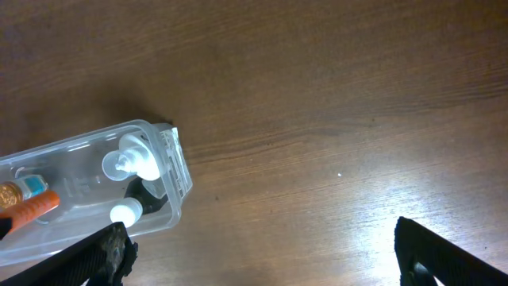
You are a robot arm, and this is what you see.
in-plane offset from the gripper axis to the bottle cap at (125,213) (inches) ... left by 5.6, then down by 4.8
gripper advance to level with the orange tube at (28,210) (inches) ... 7.5
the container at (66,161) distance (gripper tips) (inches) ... 17.0
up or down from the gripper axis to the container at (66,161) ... down
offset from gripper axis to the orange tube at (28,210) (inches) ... left by 11.5, then down by 5.8
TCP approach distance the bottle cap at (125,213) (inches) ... 6.2
